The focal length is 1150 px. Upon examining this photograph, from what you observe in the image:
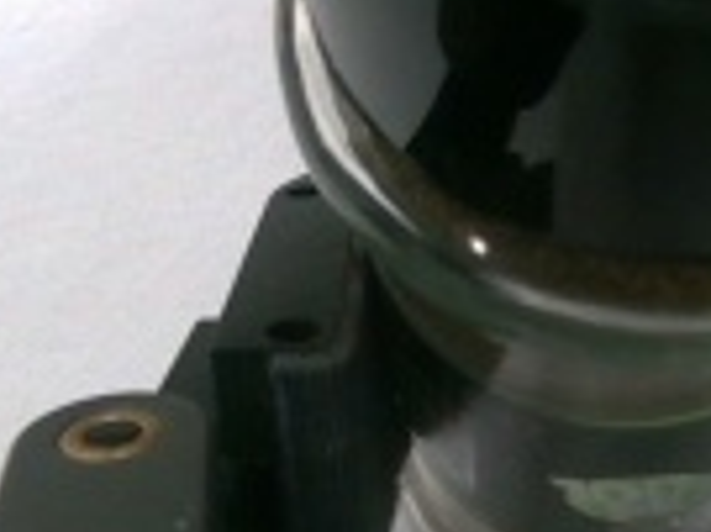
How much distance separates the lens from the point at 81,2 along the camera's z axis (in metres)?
0.17

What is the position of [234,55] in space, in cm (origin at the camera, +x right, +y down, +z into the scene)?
(-1.6, -2.9, 16.4)

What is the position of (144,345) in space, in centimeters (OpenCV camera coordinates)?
(-2.5, 1.0, 14.5)

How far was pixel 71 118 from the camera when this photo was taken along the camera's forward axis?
16.2cm

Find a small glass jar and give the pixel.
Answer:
[613, 413]

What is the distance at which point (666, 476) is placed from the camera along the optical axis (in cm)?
7.0

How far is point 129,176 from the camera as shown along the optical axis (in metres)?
0.16

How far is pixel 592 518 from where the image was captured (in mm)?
80

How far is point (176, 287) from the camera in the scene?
0.15 m

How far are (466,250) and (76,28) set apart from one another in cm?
12.8

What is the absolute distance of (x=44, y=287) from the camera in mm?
150

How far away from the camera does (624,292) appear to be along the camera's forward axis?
0.05 metres
